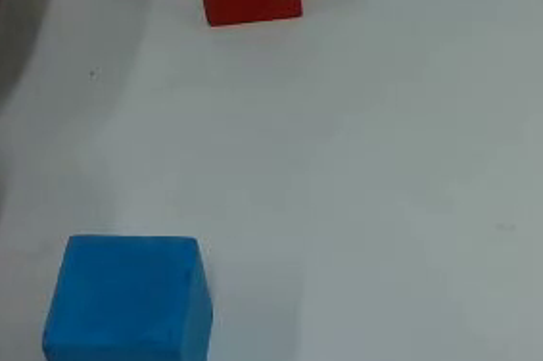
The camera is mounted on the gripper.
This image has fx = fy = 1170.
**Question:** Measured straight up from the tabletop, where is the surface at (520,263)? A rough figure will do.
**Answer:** 0cm

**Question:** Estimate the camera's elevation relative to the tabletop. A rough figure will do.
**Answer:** 38cm

